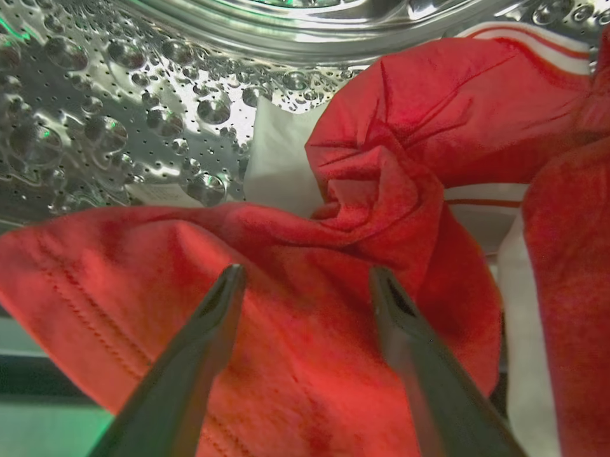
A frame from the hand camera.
Depth estimate for the point at column 217, row 18, please. Round it. Answer in a sentence. That's 12 inches.
Estimate the distance between the camera and the crumpled red clothes at column 428, row 101. Round it. Tell me briefly. About 7 inches.
How far does the point at column 532, row 86 lie from the point of view of this shot? Round it. Answer in a sentence. I'd estimate 7 inches.
Depth of the point at column 354, row 124 from the viewer? Round it. Answer in a sentence. It's 8 inches away.
Seen from the camera, which is farther off, the point at column 351, row 66 or the point at column 546, row 51? Answer in a sentence. The point at column 351, row 66 is the farther one.
